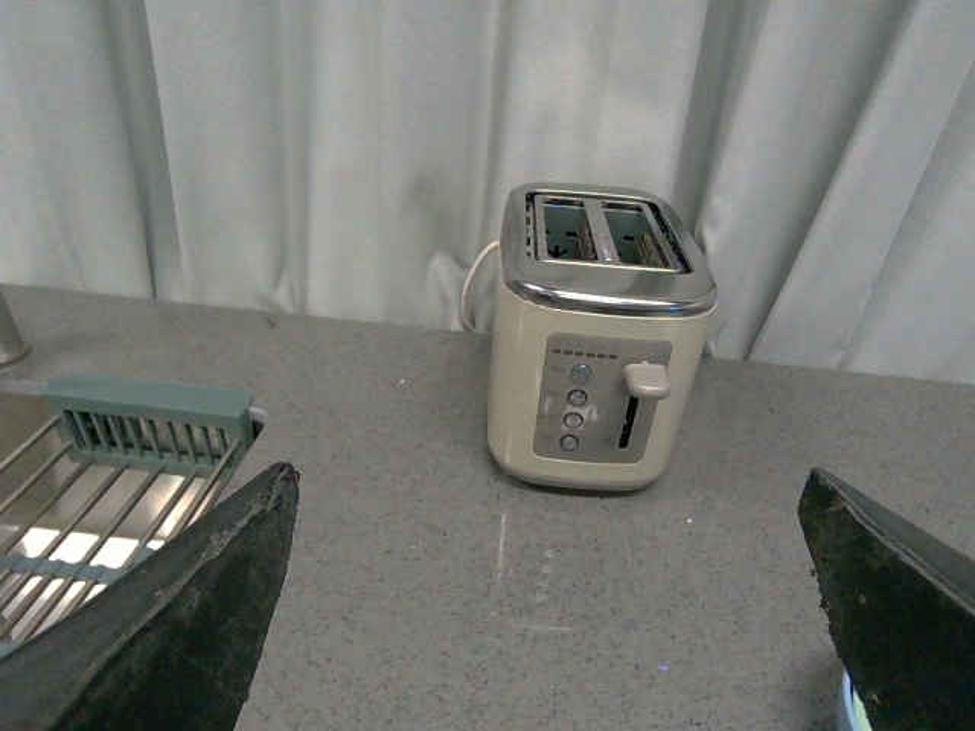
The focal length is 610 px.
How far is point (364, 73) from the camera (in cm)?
55.8
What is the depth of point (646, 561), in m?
0.438
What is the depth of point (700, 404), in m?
0.607
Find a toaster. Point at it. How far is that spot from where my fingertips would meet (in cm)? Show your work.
Where the fingertips would meet: pixel (548, 483), depth: about 10.2 cm
Toaster: pixel (607, 293), depth: about 39.4 cm
Ahead = object depth - fingertip depth = 39.4 - 10.2 = 29.2 cm
Right of the fingertips: about 6.8 cm
Down from the fingertips: about -7.1 cm
Straight-line distance = sqrt(ahead^2 + right^2 + down^2) = sqrt(29.2^2 + 6.8^2 + (-7.1)^2) = 30.8 cm
